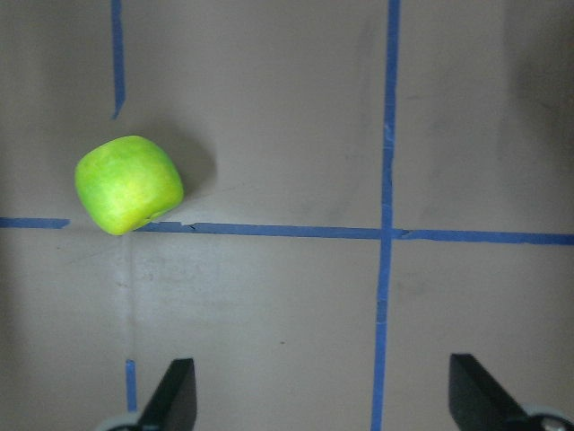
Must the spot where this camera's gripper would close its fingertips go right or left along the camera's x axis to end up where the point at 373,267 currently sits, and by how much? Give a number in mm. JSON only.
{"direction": "right", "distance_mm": 66}

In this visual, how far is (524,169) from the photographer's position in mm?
360

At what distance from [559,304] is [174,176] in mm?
357

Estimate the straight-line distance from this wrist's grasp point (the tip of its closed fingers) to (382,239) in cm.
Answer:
23.4

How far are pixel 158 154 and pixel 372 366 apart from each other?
27.5 centimetres

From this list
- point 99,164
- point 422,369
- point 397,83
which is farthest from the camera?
point 422,369

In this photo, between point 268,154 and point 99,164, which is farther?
point 268,154

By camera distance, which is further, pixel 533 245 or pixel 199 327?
pixel 199 327

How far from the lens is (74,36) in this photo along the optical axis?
0.375 meters

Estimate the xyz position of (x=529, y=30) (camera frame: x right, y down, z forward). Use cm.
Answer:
(20.0, -15.4, 34.4)

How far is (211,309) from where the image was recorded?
0.403m

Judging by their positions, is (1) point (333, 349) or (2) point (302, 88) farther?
(1) point (333, 349)

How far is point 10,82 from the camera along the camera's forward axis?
1.268ft

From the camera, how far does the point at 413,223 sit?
1.231ft

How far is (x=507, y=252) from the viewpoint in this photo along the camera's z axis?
0.372 meters

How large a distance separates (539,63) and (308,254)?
0.254 metres

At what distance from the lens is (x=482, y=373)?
128 mm

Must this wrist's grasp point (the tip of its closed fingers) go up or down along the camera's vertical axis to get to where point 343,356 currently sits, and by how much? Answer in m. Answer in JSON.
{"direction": "down", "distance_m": 0.077}

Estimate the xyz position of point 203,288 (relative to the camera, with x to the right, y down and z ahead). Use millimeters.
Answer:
(-82, 70, 401)

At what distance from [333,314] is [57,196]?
0.286m

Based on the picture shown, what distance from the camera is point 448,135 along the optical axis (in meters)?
0.361

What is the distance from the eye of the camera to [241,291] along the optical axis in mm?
398

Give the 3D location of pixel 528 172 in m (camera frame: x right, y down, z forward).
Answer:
(0.208, -0.037, 0.360)

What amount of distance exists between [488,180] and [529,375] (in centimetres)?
18.9

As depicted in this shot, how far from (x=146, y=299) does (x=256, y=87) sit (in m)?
0.227

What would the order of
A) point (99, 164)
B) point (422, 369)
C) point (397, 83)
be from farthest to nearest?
point (422, 369) > point (397, 83) > point (99, 164)

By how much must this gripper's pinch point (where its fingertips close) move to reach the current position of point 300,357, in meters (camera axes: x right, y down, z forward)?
(-0.001, 0.080, 0.243)
